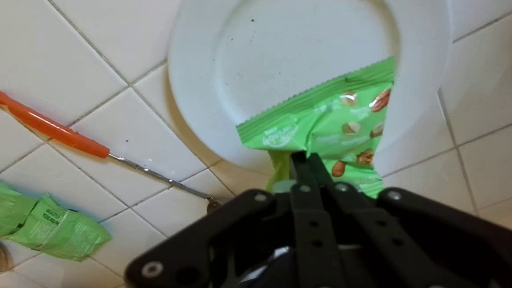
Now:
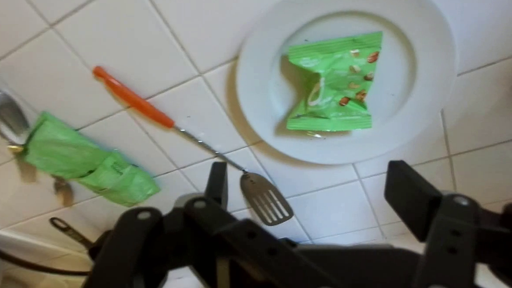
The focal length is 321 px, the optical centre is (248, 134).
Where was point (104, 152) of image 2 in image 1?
[31, 199]
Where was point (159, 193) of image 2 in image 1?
[110, 241]
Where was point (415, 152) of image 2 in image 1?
[412, 148]
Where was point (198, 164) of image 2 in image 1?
[152, 198]
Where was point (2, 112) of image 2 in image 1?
out of view
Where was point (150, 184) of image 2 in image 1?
[98, 231]
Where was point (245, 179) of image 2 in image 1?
[212, 209]
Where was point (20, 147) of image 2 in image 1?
out of view
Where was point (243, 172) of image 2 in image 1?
[208, 200]
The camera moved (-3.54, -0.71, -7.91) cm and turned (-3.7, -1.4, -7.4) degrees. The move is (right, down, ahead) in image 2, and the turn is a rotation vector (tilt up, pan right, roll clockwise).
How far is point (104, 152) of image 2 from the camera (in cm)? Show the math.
Same point in image 1: (31, 199)
Lens distortion: small
Corrected for the turn = (31, 199) rotated by (3.7, 1.4, 7.4) degrees = (39, 150)
Disparity in x = 39 - 104 = -65 px
Pixels from centre = 39 - 248 = -209 px
Depth = (focal length × move right - pixels from centre × move ahead) / disparity = (321 × (-3.54) - (-209) × (-7.91)) / (-65) = (-1136.34 - 1653.19) / (-65) = -2789.53 / (-65) = 42.9 cm
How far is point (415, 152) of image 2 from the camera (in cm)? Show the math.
Same point in image 1: (412, 148)
Lens distortion: small
Corrected for the turn = (412, 148) rotated by (3.7, 1.4, 7.4) degrees = (420, 149)
Disparity in x = 420 - 415 = 5 px, too small to triangulate
Depth by eye ≈ 39.6 cm
